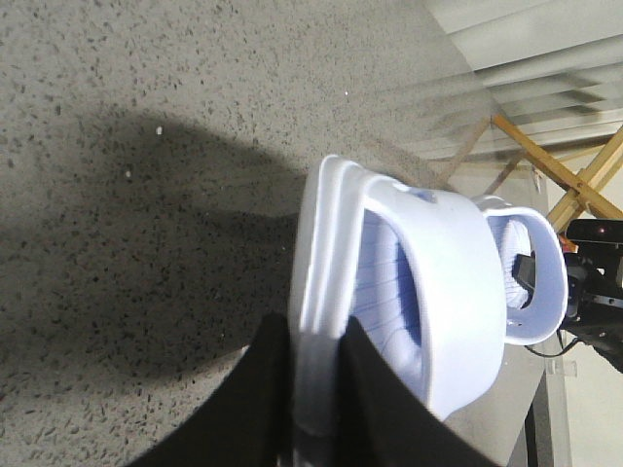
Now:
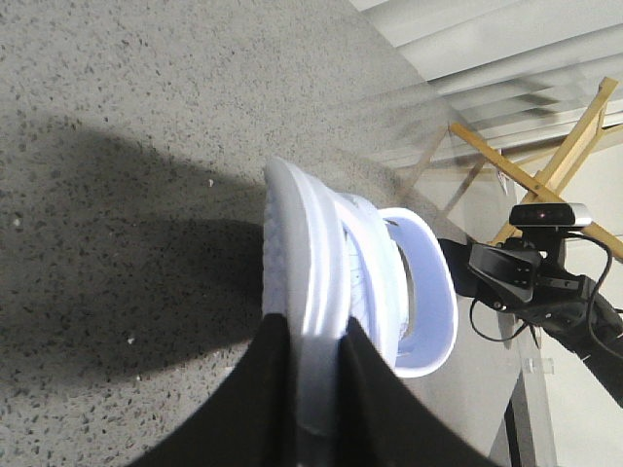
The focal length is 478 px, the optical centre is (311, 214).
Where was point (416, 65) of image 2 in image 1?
[465, 54]
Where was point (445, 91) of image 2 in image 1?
[490, 83]
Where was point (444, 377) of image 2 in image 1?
hidden
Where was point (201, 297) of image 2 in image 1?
[274, 261]
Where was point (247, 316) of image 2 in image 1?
hidden
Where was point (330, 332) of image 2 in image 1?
moved
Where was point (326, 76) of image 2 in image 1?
[386, 57]
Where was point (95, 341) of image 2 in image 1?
[188, 291]
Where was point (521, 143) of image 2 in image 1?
[559, 141]
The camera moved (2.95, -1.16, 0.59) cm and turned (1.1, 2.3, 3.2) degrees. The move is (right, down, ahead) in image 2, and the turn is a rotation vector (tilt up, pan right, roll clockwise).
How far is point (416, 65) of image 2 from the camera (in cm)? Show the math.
Match in image 1: (465, 54)
Lens distortion: small
With the camera's turn undone = (465, 54) rotated by (-1.1, -2.3, -3.2) degrees = (434, 58)
Disparity in x = 434 - 416 = 18 px
Pixels from centre = 434 - 311 = 123 px
Depth = (focal length * move right - pixels from centre * move ahead) / disparity = (478 * 2.95 - 123 * 0.59) / 18 = (1410.1 - 72.57) / 18 = 1337.53 / 18 = 74.3 cm
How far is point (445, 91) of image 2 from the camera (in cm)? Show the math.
Match in image 1: (490, 83)
Lens distortion: small
With the camera's turn undone = (490, 83) rotated by (-1.1, -2.3, -3.2) degrees = (460, 85)
Disparity in x = 460 - 445 = 15 px
Pixels from centre = 460 - 311 = 149 px
Depth = (focal length * move right - pixels from centre * move ahead) / disparity = (478 * 2.95 - 149 * 0.59) / 15 = (1410.1 - 87.91) / 15 = 1322.19 / 15 = 88.1 cm
